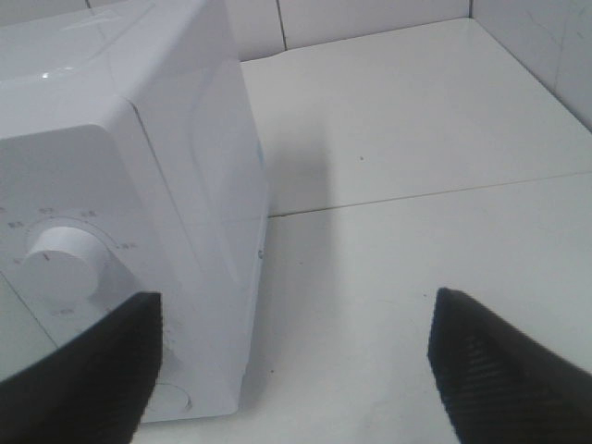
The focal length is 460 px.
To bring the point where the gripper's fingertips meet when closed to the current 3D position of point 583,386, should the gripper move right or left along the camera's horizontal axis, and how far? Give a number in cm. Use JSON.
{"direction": "right", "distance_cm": 4.6}

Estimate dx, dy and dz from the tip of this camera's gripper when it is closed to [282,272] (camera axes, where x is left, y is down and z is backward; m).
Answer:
(0.014, 0.037, -0.341)

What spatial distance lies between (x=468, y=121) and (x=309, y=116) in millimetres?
234

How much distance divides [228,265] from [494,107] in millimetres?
470

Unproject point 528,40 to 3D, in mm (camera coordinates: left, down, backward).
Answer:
(-340, -240, -684)

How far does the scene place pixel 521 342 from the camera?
90 mm

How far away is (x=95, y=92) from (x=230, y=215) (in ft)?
0.54

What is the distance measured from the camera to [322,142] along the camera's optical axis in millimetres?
649

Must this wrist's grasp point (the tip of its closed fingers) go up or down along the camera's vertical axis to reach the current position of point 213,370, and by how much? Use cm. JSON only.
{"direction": "down", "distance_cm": 7.6}

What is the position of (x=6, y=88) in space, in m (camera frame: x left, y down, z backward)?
(0.163, -0.065, -0.262)

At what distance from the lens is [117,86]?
232 millimetres

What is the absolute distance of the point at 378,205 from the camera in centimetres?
51.7

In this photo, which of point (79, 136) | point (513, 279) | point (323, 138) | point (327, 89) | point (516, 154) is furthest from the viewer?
point (327, 89)

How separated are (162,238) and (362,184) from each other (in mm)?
349

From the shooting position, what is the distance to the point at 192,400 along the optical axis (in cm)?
31.8

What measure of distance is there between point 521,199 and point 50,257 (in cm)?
44.4

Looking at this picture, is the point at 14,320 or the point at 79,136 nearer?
the point at 79,136

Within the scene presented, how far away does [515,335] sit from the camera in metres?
0.09

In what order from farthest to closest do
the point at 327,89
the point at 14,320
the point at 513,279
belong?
the point at 327,89 > the point at 513,279 > the point at 14,320

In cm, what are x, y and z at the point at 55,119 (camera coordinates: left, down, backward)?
(10.8, -3.8, -21.0)

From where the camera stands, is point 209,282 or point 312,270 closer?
point 209,282

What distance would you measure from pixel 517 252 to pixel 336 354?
0.20m

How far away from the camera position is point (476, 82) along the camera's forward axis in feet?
2.33

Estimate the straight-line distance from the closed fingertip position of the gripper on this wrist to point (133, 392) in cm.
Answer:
4.2

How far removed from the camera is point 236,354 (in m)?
0.34

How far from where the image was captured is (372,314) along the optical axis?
1.314ft

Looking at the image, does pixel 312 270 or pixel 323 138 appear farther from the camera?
pixel 323 138
